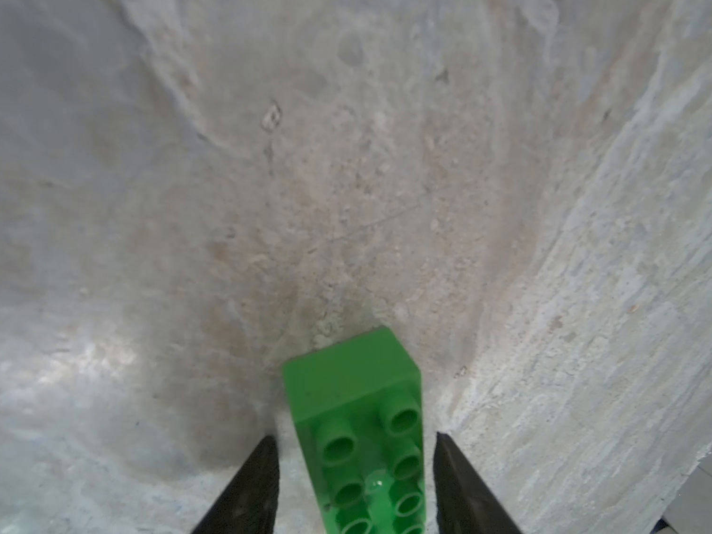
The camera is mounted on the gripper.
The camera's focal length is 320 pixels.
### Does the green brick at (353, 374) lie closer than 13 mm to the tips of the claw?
No

